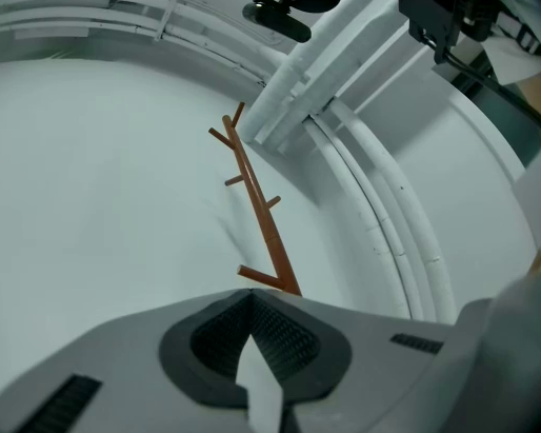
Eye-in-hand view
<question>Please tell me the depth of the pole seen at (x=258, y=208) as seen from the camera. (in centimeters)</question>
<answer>~34.0cm.</answer>
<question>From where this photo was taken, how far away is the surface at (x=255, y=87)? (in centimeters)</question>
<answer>~133.7cm.</answer>
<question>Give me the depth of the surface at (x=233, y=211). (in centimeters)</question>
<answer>~58.6cm.</answer>
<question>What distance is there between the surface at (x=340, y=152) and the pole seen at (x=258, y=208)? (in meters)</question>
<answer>~0.659m.</answer>
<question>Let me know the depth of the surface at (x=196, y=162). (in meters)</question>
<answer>~0.576m.</answer>
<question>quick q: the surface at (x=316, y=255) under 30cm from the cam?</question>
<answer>No.</answer>
